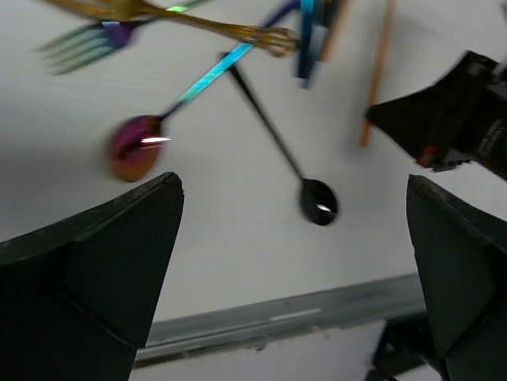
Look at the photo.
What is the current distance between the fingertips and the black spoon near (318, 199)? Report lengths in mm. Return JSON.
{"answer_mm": 265}
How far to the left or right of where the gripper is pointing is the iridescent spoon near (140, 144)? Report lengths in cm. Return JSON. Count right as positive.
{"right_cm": -11.4}
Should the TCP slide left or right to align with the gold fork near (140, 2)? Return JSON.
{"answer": "left"}
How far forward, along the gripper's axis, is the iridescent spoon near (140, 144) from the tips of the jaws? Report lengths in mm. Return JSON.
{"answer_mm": 95}
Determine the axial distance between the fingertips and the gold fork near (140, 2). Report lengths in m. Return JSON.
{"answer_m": 0.163}
